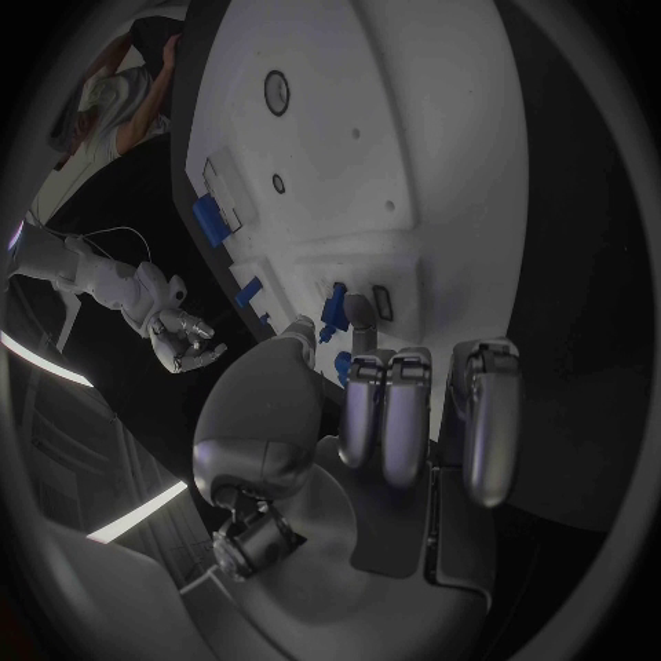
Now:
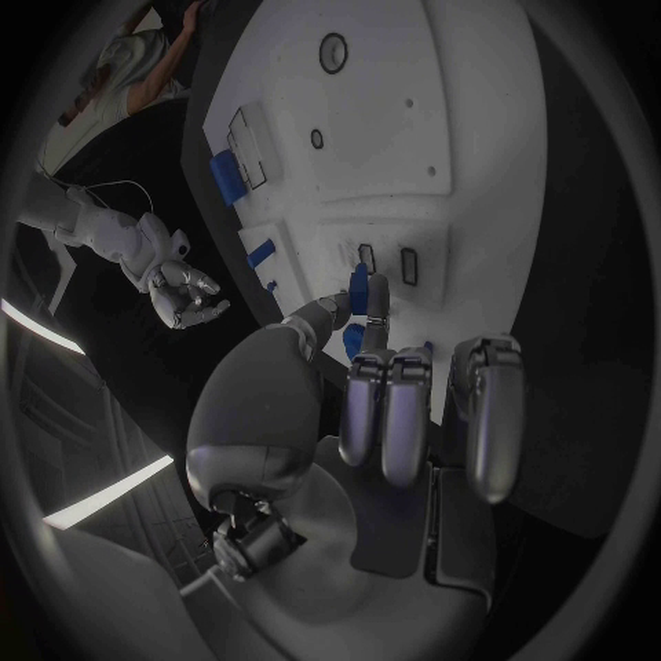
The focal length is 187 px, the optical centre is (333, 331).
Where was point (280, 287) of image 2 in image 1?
[272, 318]
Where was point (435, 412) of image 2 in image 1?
[432, 430]
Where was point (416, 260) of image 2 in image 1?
[388, 297]
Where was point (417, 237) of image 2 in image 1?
[386, 274]
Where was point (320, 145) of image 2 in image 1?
[282, 189]
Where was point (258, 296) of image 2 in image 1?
[257, 323]
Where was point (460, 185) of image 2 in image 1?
[425, 213]
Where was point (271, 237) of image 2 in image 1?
[257, 274]
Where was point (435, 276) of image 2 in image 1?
[409, 311]
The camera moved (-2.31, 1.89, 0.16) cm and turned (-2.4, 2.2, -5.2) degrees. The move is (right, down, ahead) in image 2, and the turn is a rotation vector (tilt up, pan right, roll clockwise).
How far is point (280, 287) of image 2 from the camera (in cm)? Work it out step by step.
Match in image 1: (272, 318)
Lens distortion: too large to triangulate
Depth by eye ≈ 29.3 cm
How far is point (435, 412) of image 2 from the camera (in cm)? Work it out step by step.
Match in image 1: (432, 430)
Lens distortion: too large to triangulate
Depth by eye ≈ 20.8 cm
